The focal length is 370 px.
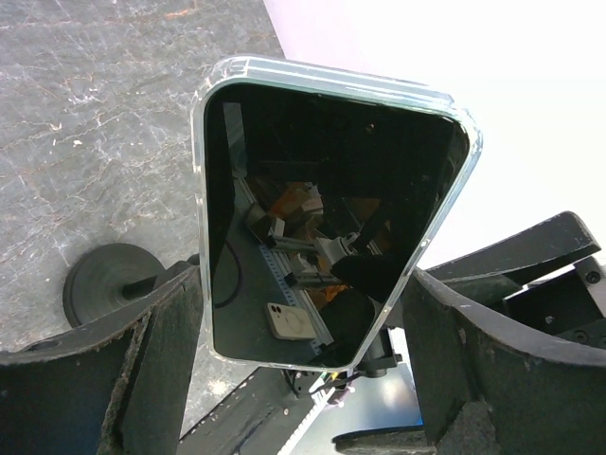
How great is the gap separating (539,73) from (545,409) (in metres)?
0.72

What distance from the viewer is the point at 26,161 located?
366mm

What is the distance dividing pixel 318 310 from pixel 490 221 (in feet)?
2.22

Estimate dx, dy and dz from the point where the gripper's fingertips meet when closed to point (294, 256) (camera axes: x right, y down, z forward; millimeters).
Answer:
(-4, -9, -16)

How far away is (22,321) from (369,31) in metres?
0.73

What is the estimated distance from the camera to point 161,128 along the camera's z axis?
503mm

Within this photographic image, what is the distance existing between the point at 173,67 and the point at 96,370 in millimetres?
565

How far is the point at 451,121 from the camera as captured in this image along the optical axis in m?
0.10

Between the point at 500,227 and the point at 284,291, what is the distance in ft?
2.29

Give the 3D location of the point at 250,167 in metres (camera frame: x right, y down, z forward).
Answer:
(-0.017, -0.018, 0.107)

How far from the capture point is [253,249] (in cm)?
13.1

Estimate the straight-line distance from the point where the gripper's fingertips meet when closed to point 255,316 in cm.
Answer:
3.0

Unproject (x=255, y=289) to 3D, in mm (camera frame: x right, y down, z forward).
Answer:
(-21, 24, 147)

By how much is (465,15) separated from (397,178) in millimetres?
698

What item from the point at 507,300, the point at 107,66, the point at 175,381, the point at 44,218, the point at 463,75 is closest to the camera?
the point at 175,381

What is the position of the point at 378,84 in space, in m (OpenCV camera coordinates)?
(0.017, -0.035, 0.090)

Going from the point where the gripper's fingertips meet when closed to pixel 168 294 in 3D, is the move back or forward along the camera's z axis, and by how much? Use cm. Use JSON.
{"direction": "back", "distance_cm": 3.7}

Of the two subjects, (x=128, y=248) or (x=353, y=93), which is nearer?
(x=353, y=93)

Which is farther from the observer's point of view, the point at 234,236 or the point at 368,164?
the point at 234,236

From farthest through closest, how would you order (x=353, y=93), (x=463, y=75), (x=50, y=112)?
(x=463, y=75) > (x=50, y=112) > (x=353, y=93)

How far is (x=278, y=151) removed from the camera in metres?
0.10

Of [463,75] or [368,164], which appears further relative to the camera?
[463,75]

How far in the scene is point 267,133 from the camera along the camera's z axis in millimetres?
98

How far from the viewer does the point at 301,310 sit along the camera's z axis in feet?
0.51

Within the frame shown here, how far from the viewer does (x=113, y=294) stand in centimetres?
38.5

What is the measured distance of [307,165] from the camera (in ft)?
0.35

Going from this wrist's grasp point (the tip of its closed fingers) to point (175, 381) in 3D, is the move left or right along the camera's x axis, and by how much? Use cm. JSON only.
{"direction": "left", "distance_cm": 4.0}
